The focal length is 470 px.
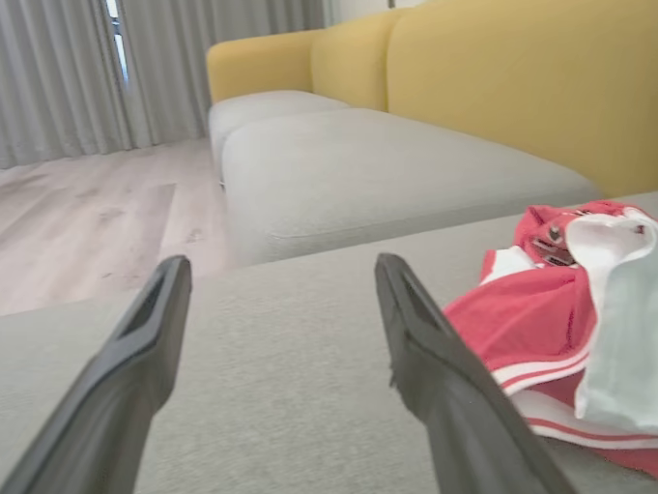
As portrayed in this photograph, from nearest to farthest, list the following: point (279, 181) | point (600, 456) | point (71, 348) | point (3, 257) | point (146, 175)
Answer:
point (600, 456), point (71, 348), point (279, 181), point (3, 257), point (146, 175)

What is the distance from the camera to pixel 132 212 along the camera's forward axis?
194.5 centimetres

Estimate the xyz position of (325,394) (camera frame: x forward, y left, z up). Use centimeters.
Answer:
(28.0, 0.3, -8.6)

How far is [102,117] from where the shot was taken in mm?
3359

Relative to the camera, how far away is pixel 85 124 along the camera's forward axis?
3.347 meters

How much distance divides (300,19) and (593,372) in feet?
12.238

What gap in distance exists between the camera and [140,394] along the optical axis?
0.233 feet

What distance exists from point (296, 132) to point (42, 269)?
977mm

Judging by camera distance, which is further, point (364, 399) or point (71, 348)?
point (71, 348)

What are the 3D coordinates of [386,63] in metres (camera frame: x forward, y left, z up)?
(1.659, -0.201, 0.644)

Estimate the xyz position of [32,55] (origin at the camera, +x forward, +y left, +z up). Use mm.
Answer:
(3105, 2117, 1372)

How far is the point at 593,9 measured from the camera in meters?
0.778

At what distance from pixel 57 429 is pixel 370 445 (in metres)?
0.208

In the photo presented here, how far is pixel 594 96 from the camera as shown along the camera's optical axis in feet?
2.626

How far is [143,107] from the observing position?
341.3 cm

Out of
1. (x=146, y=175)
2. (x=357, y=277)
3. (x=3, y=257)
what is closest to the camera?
(x=357, y=277)

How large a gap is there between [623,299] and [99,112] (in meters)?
3.765

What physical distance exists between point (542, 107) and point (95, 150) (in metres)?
3.350

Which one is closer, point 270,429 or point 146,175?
point 270,429

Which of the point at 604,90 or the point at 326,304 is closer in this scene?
the point at 326,304

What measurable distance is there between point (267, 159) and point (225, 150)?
1.497 ft

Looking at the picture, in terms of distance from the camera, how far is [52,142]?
3.339 meters

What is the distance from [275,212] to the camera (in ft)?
2.365
